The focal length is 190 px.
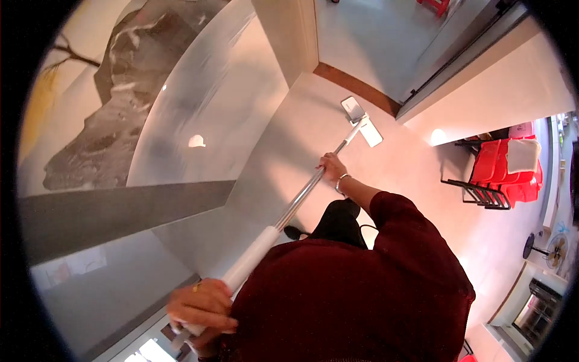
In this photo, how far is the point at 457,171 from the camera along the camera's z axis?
1.09m

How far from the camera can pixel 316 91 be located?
1.32m

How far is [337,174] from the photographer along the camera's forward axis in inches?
20.71

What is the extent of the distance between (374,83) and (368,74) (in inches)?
4.42

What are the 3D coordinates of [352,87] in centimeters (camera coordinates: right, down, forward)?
(39.8, -73.5, 125.7)

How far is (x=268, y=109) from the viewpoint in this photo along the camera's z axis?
3.888ft

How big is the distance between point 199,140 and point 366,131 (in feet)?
3.44

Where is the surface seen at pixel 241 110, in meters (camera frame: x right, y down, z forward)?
(-0.308, -0.378, 0.879)

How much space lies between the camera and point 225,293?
0.592 feet

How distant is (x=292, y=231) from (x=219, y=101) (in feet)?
3.25

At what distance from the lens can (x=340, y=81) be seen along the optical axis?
4.195ft

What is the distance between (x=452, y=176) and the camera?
1103 millimetres

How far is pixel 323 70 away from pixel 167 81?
47.78 inches

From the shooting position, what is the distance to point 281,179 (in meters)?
1.51

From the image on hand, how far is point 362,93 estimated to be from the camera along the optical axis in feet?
4.06

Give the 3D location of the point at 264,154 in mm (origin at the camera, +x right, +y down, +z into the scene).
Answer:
(-293, -230, 1492)
